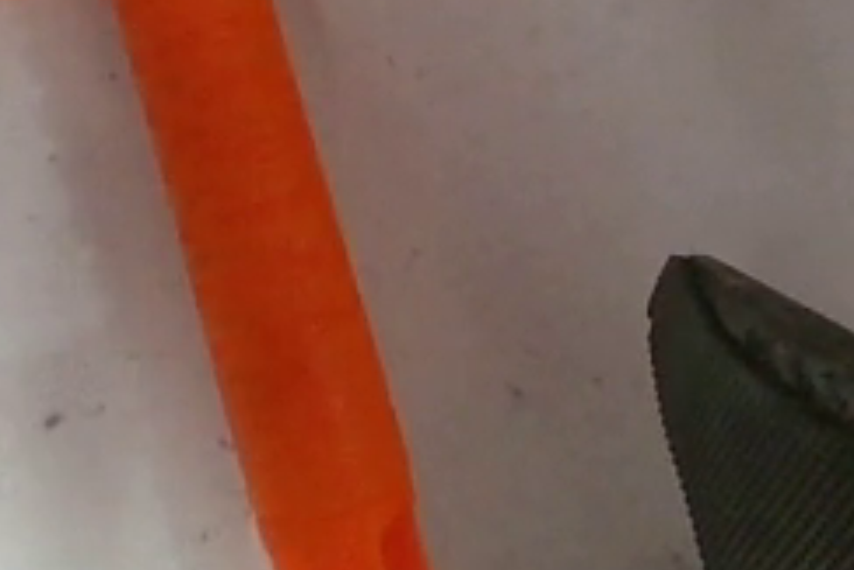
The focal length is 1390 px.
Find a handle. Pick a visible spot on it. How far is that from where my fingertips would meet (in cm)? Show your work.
Where the fingertips would meet: pixel (226, 274), depth ~ 14.9 cm
Handle: pixel (264, 246), depth ~ 20.2 cm
Ahead = object depth - fingertip depth = 20.2 - 14.9 = 5.3 cm
Right of the fingertips ~ 0.5 cm
Down from the fingertips ~ 0.2 cm
Total distance = sqrt(ahead**2 + right**2 + down**2) = sqrt(5.3**2 + 0.5**2 + 0.2**2) = 5.3 cm
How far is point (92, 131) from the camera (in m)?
0.228
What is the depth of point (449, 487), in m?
0.227
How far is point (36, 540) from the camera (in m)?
0.219
